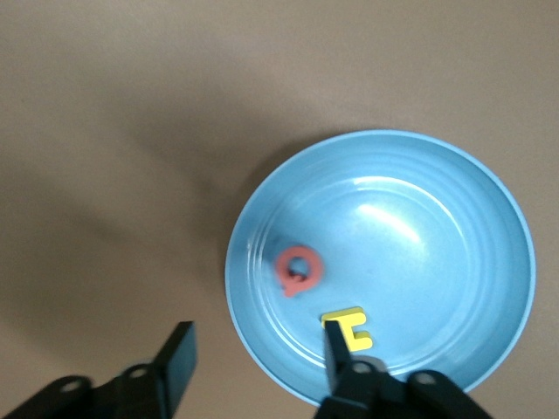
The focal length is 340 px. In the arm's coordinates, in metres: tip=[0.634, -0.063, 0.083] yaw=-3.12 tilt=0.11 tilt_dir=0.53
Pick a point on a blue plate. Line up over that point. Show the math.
Blue plate: pixel (420, 237)
Going straight down, the gripper lands at: (275, 275)
Error right in the picture: about 0.101 m
Error up in the picture: about 0.028 m
Picture right, in the arm's axes = (cos(yaw), sin(yaw)) = (cos(-3.12), sin(-3.12)) = (-1.000, -0.022)
Picture up, in the arm's axes = (-sin(yaw), cos(yaw)) = (0.022, -1.000)
Move = error right * picture right + error up * picture up = 0.101 * (-1.000, -0.022) + 0.028 * (0.022, -1.000) = (-0.100, -0.030) m
New position = tip + move = (0.634, -0.063) + (-0.100, -0.030) = (0.534, -0.093) m
Distance to move = sqrt((-0.100)^2 + (-0.030)^2) = 0.104 m
Lined up to begin with (within 0.02 m)? 0.104 >= 0.02, so no
